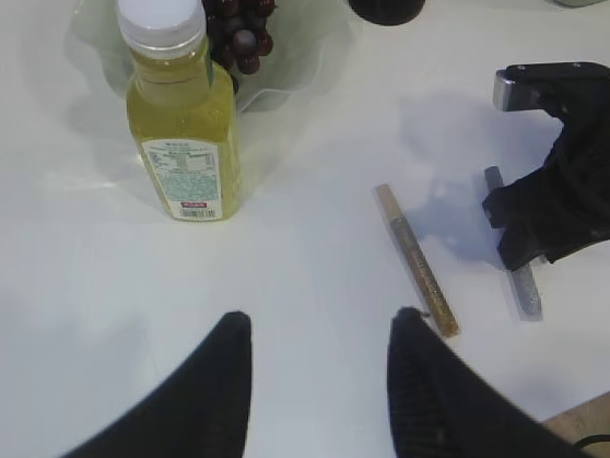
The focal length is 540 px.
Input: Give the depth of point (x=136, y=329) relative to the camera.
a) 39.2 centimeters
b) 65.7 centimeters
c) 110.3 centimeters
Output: a)
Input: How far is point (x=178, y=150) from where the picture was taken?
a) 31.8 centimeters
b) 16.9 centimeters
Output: a)
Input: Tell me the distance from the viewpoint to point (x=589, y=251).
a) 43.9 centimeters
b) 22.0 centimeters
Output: a)
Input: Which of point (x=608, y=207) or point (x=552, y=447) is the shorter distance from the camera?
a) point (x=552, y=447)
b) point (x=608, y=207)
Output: a)
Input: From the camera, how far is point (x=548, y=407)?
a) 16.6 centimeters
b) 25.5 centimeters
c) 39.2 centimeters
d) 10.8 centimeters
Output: c)
